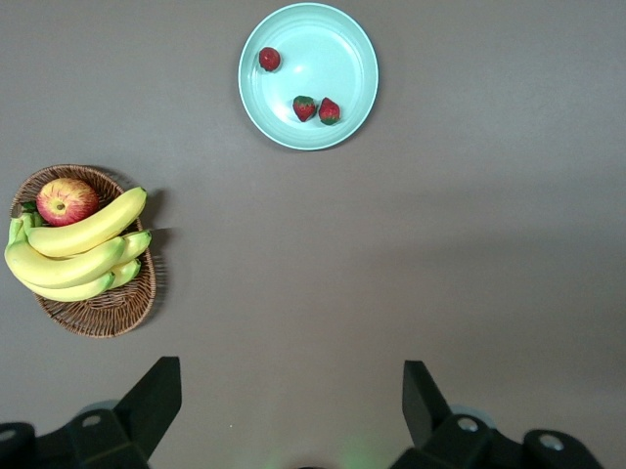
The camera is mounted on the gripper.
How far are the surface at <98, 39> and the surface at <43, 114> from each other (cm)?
About 14.3 cm
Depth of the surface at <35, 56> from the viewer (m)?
About 0.556 m
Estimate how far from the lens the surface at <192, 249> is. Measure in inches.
About 24.1 in
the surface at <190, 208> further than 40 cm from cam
Yes
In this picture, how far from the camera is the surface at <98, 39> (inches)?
About 21.7 in
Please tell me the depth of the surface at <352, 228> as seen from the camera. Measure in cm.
About 60.3 cm
